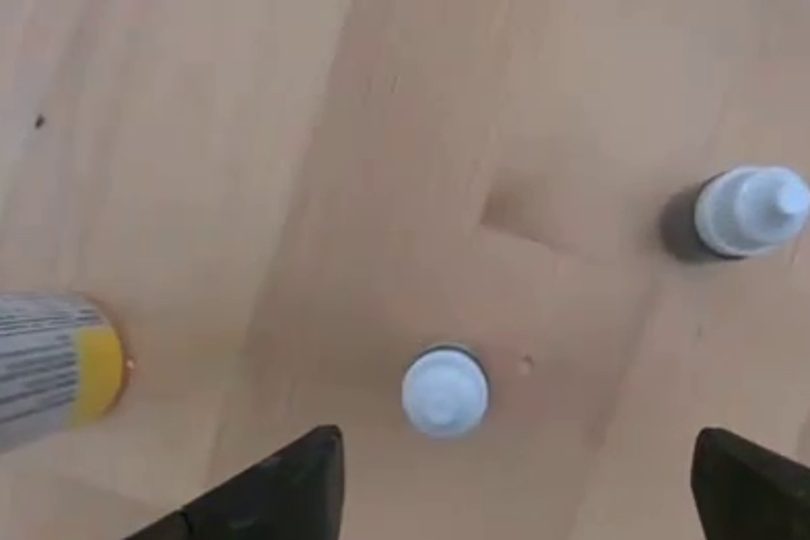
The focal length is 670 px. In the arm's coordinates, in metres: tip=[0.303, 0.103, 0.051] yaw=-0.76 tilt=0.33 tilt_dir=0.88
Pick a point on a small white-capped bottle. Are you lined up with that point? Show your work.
Small white-capped bottle: at (446, 390)
Going straight down, the gripper lands at: (499, 429)
Offset right in the picture ~ -0.012 m
Offset up in the picture ~ 0.013 m
Picture right, in the arm's axes = (cos(yaw), sin(yaw)) = (cos(-0.76), sin(-0.76)) = (0.725, -0.689)
Picture up, in the arm's axes = (-sin(yaw), cos(yaw)) = (0.689, 0.725)
Move = offset right * picture right + offset up * picture up = -0.012 * (0.725, -0.689) + 0.013 * (0.689, 0.725) = (0.000, 0.018) m
Target = tip + move = (0.303, 0.103) + (0.000, 0.018) = (0.303, 0.121) m
Distance to move = sqrt(0.000**2 + 0.018**2) = 0.018 m
Lined up (within 0.02 m)? 0.018 < 0.02, so yes
